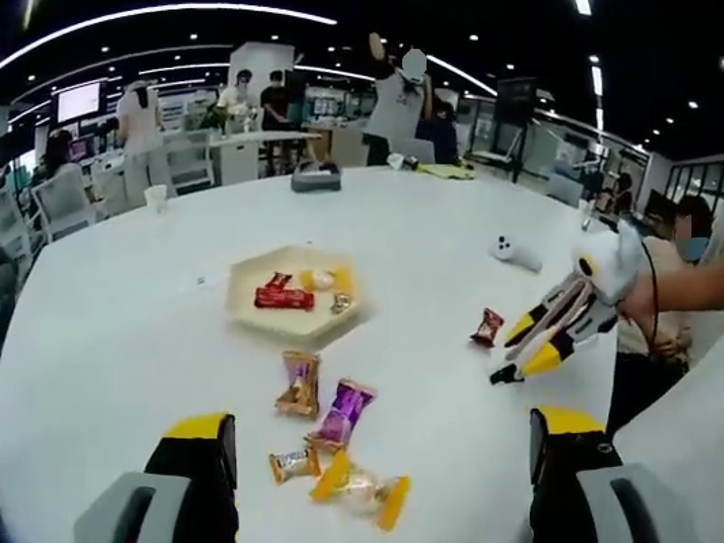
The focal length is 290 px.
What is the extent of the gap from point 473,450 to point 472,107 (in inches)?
247.09

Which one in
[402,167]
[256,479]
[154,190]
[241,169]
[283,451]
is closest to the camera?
[256,479]

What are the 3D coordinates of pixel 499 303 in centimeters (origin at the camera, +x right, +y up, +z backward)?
(23.3, -5.4, -45.0)

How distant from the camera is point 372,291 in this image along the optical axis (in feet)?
1.48

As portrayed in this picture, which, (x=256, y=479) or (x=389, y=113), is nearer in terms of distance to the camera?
(x=256, y=479)

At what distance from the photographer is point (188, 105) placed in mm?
4256

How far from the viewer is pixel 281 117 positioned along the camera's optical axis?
3340 mm

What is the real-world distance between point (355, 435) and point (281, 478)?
0.272 feet

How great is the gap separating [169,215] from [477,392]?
83.8 cm

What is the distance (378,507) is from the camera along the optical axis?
17.0 centimetres

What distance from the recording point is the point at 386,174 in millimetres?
1240

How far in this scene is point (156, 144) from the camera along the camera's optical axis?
162.4 centimetres

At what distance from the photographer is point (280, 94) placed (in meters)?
3.19

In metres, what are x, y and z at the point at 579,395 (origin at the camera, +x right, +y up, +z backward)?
(0.288, -0.165, -0.276)

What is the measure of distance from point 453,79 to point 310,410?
6337 mm

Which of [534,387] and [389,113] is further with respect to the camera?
[389,113]

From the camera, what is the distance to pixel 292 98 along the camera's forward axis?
10.607 feet

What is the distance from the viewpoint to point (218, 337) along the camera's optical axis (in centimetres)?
32.9

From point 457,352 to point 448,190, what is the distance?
0.90 meters

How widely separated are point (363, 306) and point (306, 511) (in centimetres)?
28.8

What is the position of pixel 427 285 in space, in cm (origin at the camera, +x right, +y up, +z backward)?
(11.0, -2.4, -47.9)

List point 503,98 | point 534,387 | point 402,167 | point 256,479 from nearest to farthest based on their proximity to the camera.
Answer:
point 256,479 → point 534,387 → point 402,167 → point 503,98

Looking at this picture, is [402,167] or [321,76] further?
[321,76]
